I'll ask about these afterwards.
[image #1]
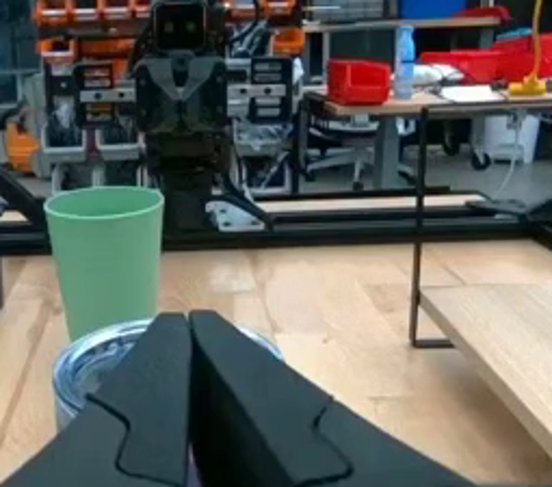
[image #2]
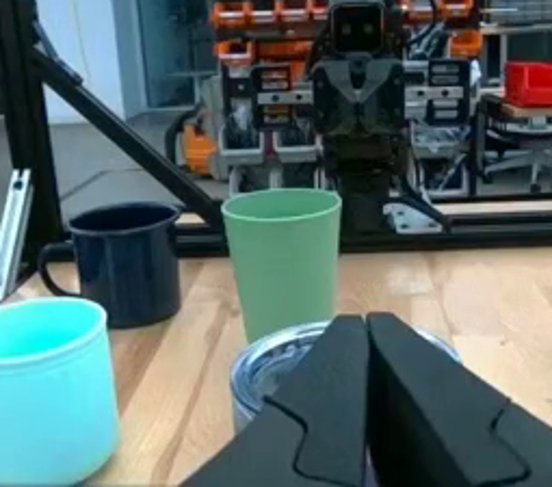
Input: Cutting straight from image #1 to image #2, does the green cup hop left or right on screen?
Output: right
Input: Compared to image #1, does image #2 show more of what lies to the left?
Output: yes
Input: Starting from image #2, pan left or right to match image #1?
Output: right
